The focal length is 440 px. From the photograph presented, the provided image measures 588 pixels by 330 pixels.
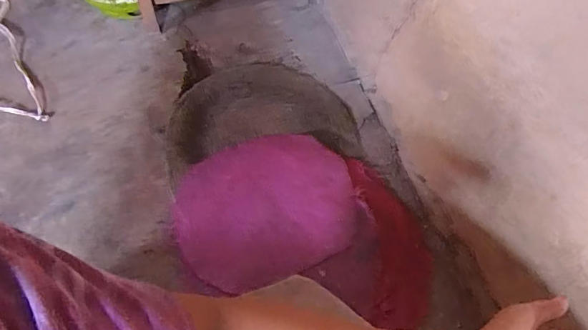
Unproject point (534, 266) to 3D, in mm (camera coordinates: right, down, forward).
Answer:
(337, 142, 617)

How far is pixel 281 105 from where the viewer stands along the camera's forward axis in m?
1.08

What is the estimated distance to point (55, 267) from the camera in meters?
0.25

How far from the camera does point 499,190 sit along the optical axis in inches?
25.38

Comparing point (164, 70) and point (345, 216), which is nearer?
point (345, 216)

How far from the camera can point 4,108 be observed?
1.04 meters

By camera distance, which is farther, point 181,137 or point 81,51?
point 81,51

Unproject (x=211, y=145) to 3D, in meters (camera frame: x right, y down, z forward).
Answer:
(-0.190, -0.045, 1.015)

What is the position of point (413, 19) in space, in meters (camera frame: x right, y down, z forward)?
(0.216, -0.262, 0.794)

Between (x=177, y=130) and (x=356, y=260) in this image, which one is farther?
(x=177, y=130)

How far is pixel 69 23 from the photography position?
1.28 m

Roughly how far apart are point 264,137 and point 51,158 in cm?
45.8

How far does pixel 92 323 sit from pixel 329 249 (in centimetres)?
58.9

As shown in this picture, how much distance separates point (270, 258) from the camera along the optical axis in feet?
2.68

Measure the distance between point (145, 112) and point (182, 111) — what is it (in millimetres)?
87

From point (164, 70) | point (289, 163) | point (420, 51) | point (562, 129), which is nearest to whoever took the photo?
point (562, 129)

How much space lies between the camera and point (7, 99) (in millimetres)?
1081

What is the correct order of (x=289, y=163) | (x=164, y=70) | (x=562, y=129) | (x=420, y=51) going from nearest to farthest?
(x=562, y=129), (x=420, y=51), (x=289, y=163), (x=164, y=70)

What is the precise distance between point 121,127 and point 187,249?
36.6 centimetres

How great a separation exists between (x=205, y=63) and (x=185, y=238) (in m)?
0.54

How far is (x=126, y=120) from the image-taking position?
3.373 feet

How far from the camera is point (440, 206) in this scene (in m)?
0.80

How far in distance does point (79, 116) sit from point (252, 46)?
486 millimetres
